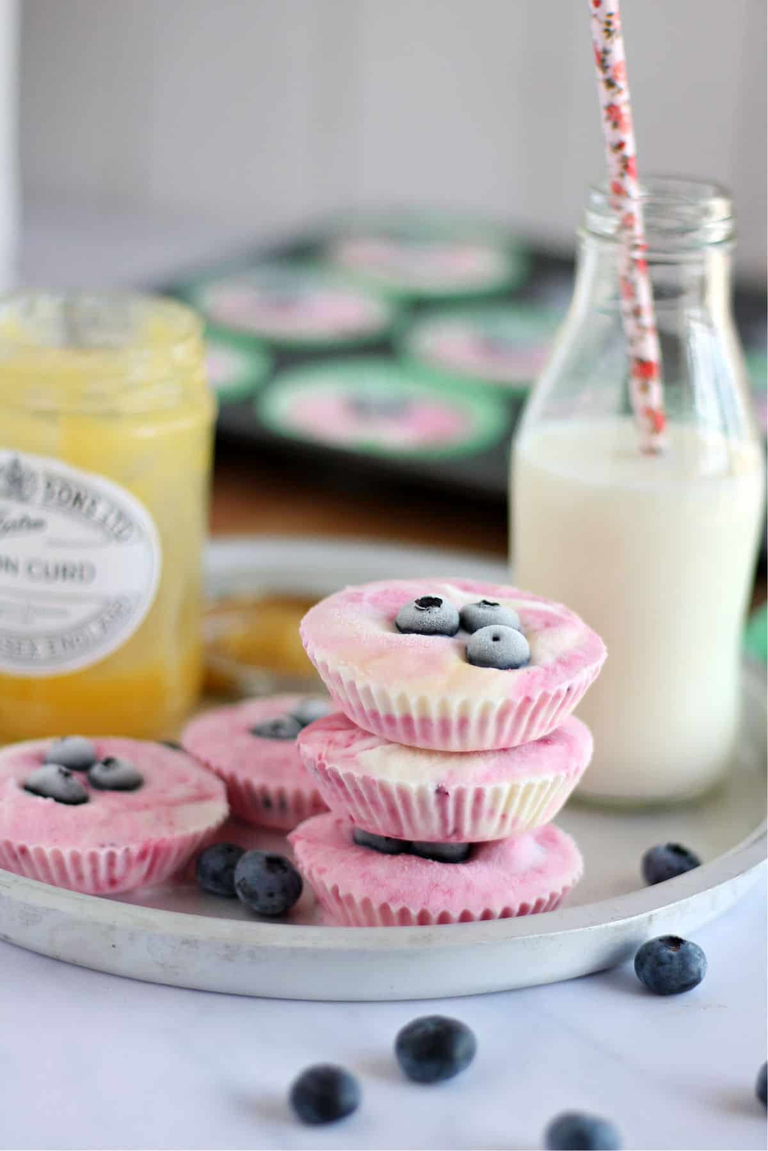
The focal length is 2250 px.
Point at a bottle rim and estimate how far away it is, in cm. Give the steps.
Pixel: (667, 212)
Edges: (585, 211), (733, 214)
Size in the image = √((733 - 585)² + (214 - 211)²) = 148 px
Actual size ≈ 3.8 cm
Depth = focal length × actual size / size in the image = 2250 × 3.8 / 148 = 57.8 cm
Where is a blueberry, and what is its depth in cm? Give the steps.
Pixel: (434, 1049)
Edges: (395, 1054), (475, 1041)
Size in the image = √((475 - 395)² + (1054 - 1041)²) = 81 px
Actual size ≈ 1.7 cm
Depth = focal length × actual size / size in the image = 2250 × 1.7 / 81 = 47.2 cm
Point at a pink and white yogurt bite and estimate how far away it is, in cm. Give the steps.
Pixel: (450, 662)
Edges: (305, 648), (596, 676)
Size in the image = √((596 - 305)² + (676 - 648)²) = 292 px
Actual size ≈ 6.4 cm
Depth = focal length × actual size / size in the image = 2250 × 6.4 / 292 = 49.3 cm
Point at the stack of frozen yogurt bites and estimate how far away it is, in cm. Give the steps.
Pixel: (445, 753)
Edges: (417, 922), (465, 580)
Size in the image = √((465 - 417)² + (922 - 580)²) = 345 px
Actual size ≈ 7.7 cm
Depth = focal length × actual size / size in the image = 2250 × 7.7 / 345 = 50.2 cm
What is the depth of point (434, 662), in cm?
49.1
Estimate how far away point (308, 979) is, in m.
0.496
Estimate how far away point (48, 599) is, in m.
0.601
